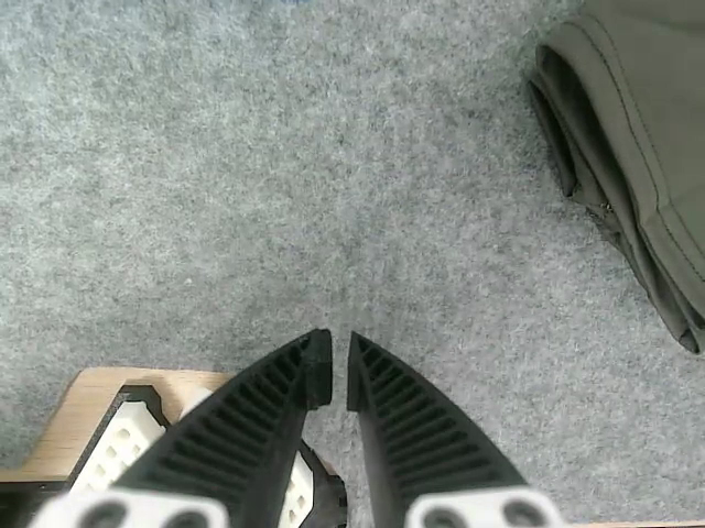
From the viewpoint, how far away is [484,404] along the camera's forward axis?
0.248 meters

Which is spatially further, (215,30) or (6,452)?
(6,452)

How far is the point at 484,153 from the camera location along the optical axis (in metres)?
0.215

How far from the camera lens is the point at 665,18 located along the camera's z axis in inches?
7.31

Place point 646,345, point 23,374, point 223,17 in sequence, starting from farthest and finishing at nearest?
point 646,345 > point 23,374 > point 223,17

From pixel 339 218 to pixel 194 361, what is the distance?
0.092 meters

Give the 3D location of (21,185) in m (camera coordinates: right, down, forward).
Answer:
(-0.138, -0.032, 0.200)

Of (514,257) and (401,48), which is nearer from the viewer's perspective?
(401,48)

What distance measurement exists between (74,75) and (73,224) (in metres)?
0.059

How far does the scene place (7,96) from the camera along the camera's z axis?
19.1 centimetres

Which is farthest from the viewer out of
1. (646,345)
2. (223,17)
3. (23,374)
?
(646,345)

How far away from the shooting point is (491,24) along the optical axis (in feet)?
0.662

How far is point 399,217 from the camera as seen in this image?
21.9cm

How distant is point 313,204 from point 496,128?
85mm

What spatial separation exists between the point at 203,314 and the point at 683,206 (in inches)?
8.28

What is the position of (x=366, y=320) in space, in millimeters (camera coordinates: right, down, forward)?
(1, 26, 230)

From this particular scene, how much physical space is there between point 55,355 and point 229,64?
148 millimetres

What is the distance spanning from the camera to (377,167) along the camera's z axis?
212 millimetres

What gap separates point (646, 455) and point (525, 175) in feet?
0.558

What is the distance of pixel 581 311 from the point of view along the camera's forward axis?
241 mm

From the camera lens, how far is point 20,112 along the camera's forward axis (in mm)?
193

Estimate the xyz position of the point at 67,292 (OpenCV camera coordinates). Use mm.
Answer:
(-126, 12, 213)

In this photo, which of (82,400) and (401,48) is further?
(82,400)
